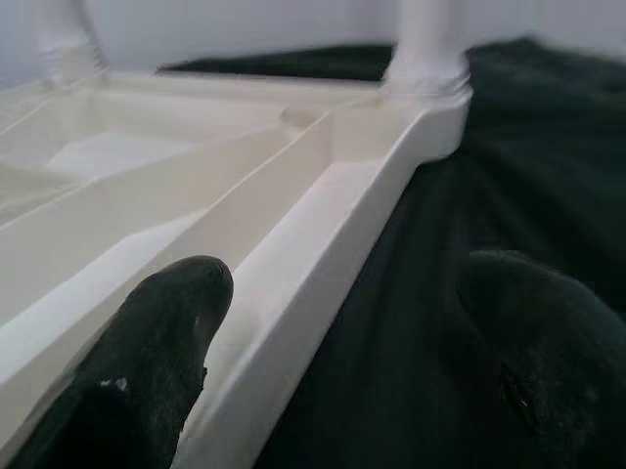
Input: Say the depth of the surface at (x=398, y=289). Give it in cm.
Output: Approx. 15.2 centimetres.
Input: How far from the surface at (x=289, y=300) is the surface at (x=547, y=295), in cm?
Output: Approx. 6.5 centimetres.
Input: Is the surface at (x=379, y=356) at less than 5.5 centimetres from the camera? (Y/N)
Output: N.
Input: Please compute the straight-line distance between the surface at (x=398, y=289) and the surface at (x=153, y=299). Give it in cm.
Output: Approx. 10.2 centimetres.
